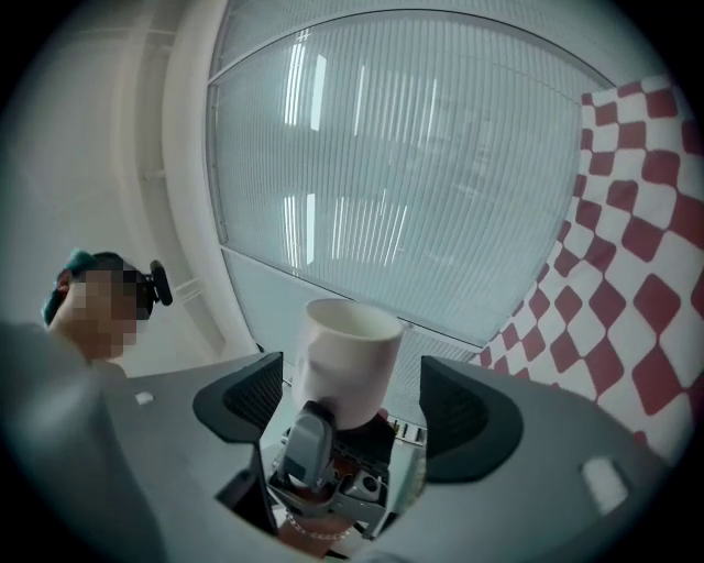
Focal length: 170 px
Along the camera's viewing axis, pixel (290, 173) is 0.618 m out.
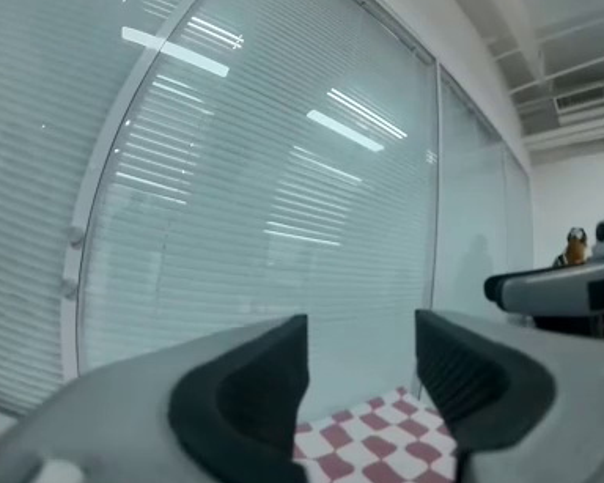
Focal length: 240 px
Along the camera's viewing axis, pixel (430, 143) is 0.999 m out.
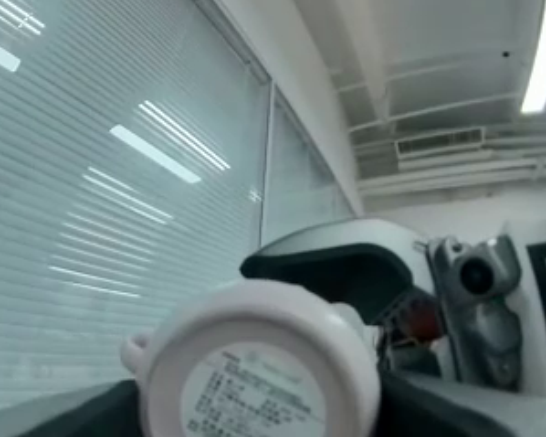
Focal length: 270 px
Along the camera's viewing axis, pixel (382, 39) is 2.361 m out.
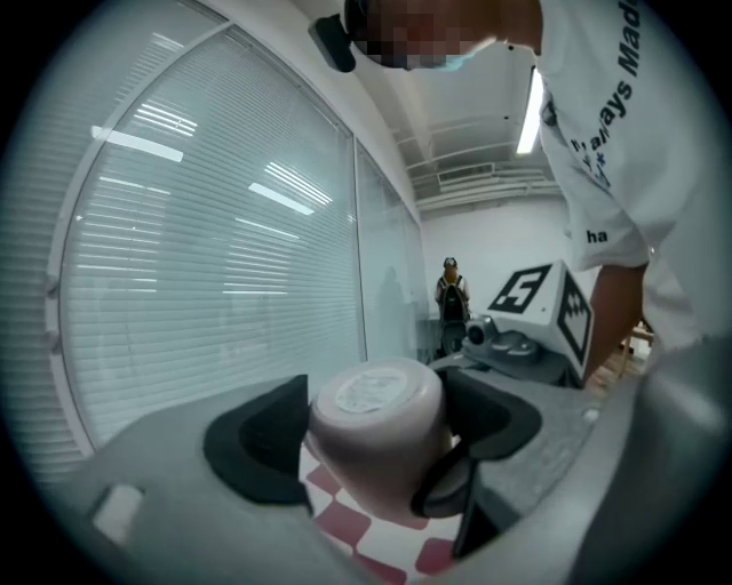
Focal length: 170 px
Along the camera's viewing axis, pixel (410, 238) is 2.483 m out.
